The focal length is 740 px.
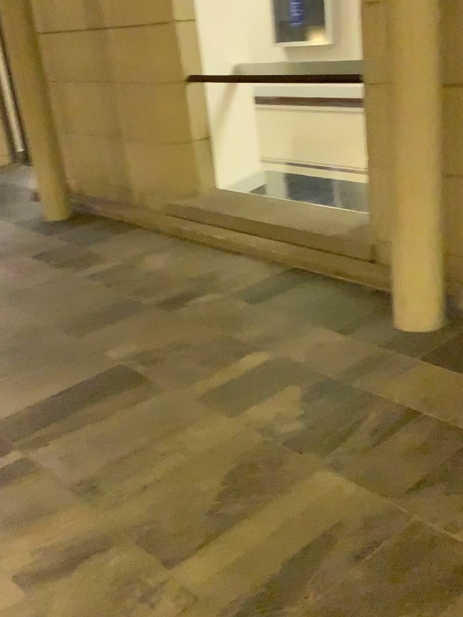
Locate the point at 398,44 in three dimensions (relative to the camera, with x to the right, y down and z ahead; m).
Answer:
(0.62, -0.98, 2.69)

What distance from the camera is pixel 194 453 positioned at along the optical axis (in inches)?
98.4

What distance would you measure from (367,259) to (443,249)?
1.56ft

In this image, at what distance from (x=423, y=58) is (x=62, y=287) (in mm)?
2362

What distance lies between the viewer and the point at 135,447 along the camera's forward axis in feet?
8.46

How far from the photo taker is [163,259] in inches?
175

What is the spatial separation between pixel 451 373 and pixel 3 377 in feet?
6.10

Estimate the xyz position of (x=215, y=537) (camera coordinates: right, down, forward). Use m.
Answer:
(-0.05, 0.64, 2.10)

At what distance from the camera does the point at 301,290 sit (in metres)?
3.75

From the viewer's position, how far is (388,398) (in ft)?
8.80

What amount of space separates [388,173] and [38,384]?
67.6 inches

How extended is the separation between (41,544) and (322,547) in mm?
808

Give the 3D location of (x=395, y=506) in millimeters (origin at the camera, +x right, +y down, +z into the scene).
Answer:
(468, 562, 2133)

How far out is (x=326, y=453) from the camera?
2.41 metres

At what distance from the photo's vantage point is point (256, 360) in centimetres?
308

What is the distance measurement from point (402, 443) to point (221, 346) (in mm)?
1055

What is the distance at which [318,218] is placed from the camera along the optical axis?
4.35m

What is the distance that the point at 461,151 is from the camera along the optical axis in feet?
10.9
